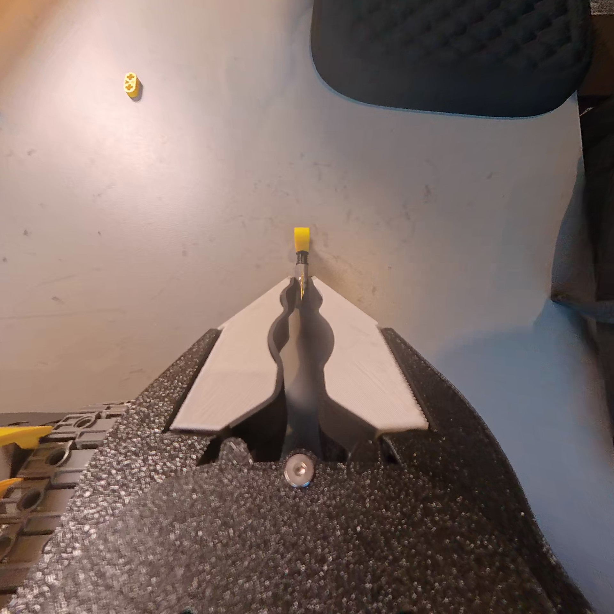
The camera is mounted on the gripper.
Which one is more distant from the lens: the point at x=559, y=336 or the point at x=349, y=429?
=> I'd go with the point at x=559, y=336.
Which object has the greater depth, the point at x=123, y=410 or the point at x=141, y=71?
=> Probably the point at x=141, y=71.
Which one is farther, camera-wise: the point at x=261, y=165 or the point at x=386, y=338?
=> Farther: the point at x=261, y=165
